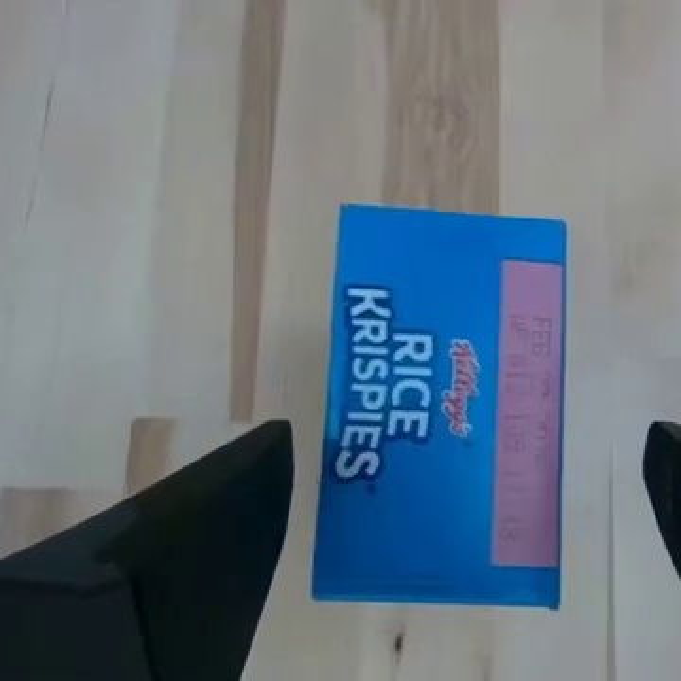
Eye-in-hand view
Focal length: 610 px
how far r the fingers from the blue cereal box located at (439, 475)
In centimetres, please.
0.8
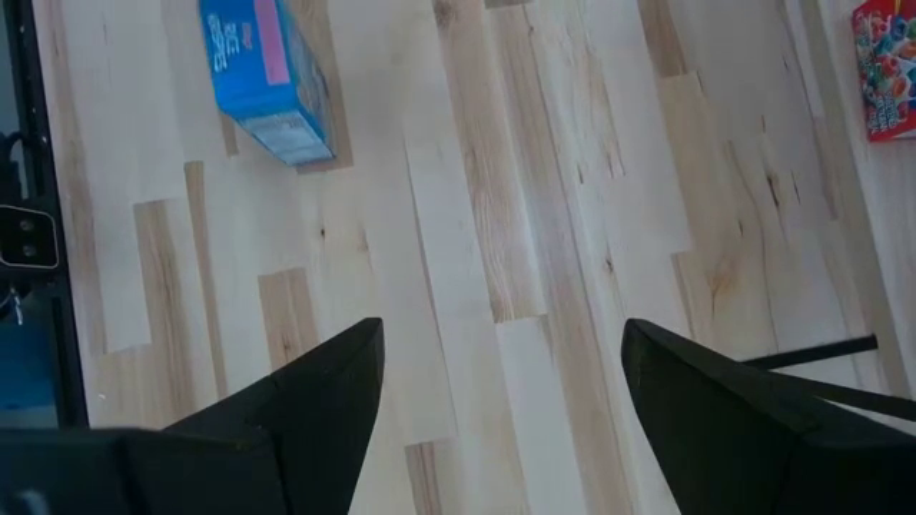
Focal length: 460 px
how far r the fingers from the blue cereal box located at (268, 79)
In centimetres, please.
22.2
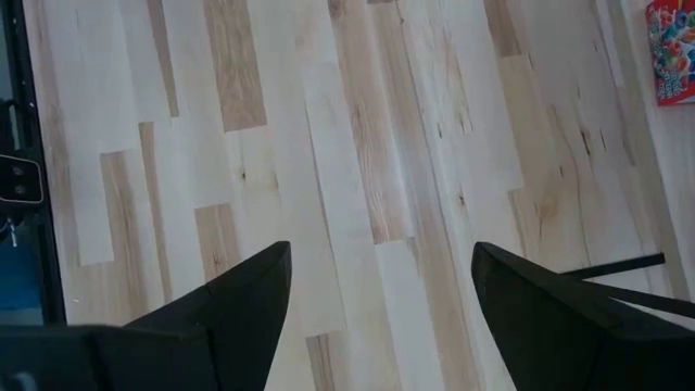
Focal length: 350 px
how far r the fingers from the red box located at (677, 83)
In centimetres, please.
25.5
